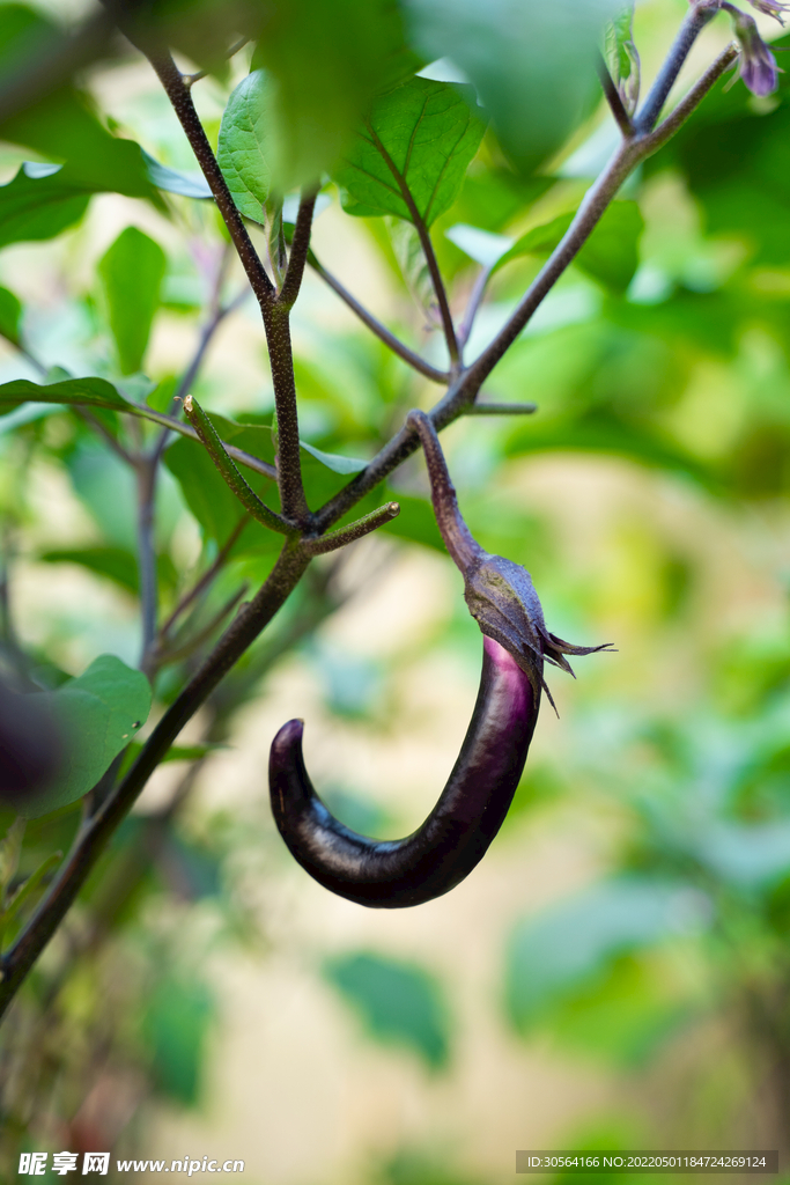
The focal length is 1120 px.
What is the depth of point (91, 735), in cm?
37.1
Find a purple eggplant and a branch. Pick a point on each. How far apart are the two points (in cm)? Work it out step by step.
Purple eggplant: pixel (479, 749), depth ~ 33.1 cm
Branch: pixel (532, 299), depth ~ 39.7 cm
Offset in the image plane ~ 15.3 cm
Depth offset = 39.7 - 33.1 = 6.6 cm
Distance = sqrt(offset in the image plane**2 + depth offset**2) = sqrt(15.3**2 + 6.6**2) = 16.7 cm
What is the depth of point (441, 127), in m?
0.39
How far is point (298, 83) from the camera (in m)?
0.24
